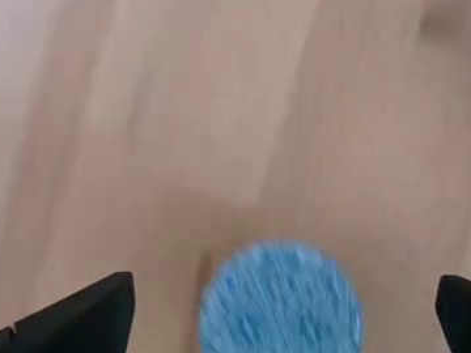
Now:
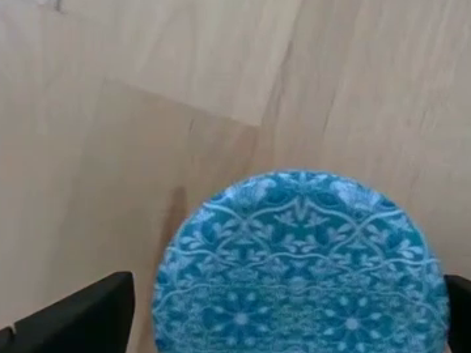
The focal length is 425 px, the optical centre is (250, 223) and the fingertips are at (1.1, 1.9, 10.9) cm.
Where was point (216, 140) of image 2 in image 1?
[229, 217]
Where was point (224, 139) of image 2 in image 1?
[234, 216]
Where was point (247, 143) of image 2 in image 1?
[248, 219]
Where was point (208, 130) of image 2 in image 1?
[224, 211]
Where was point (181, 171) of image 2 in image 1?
[207, 240]
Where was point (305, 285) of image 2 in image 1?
[283, 310]
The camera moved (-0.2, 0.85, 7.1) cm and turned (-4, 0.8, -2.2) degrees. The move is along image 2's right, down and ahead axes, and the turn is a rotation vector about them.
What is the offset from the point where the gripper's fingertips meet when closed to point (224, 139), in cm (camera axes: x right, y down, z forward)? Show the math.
Match in image 1: (234, 216)
Lens distortion: small
Without the rotation = (234, 216) rotated by (4, -0.8, 2.2) degrees = (229, 186)
Shift in y = 186 - 139 = 47 px
Pixels from centre = 186 - 223 = -37 px
Depth = (focal length × move down - pixels from centre × move ahead) / shift = (425 × 0.85 - (-37) × 7.1) / 47 = (361.25 - (-262.7)) / 47 = 623.95 / 47 = 13.3 cm
Right of the camera = (x - centre x) × depth / focal length = (224 - 250) × 13.3 / 425 = -0.8 cm
Down from the camera = (y - centre y) × depth / focal length = (139 - 223) × 13.3 / 425 = -2.6 cm
From the fingertips = (right, down, depth) - fingertips = (-0.8, -2.6, 13.3) - (1.1, 1.9, 10.9) = (-1.9, -4.5, 2.4) cm
Would closing now pinch that exact spot? no
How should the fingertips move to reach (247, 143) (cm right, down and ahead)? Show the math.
Match in image 1: (248, 219)
Lens distortion: small
Without the rotation = (248, 219) rotated by (4, -0.8, 2.2) degrees = (243, 189)
Shift in y = 189 - 143 = 46 px
Pixels from centre = 189 - 223 = -34 px
Depth = (focal length × move down - pixels from centre × move ahead) / shift = (425 × 0.85 - (-34) × 7.1) / 46 = (361.25 - (-241.4)) / 46 = 602.65 / 46 = 13.1 cm
Right of the camera = (x - centre x) × depth / focal length = (247 - 250) × 13.1 / 425 = -0.1 cm
Down from the camera = (y - centre y) × depth / focal length = (143 - 223) × 13.1 / 425 = -2.5 cm
From the fingertips = (right, down, depth) - fingertips = (-0.1, -2.5, 13.1) - (1.1, 1.9, 10.9) = (-1.2, -4.4, 2.2) cm
Would closing now pinch that exact spot? no
